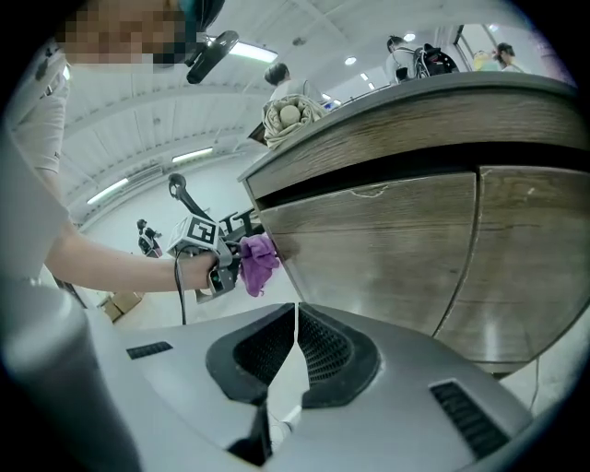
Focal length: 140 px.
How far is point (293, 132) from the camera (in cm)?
17.2
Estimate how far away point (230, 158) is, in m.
4.374
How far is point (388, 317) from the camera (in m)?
0.244
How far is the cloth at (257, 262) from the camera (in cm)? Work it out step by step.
Physical span ~ 13.0 cm
Edge pixels: (246, 237), (266, 281)
Span in pixels = sqrt((266 - 246)**2 + (281 - 237)**2) = 48 px
Depth = focal length * physical span / span in pixels = 140 * 13.0 / 48 = 37.9 cm
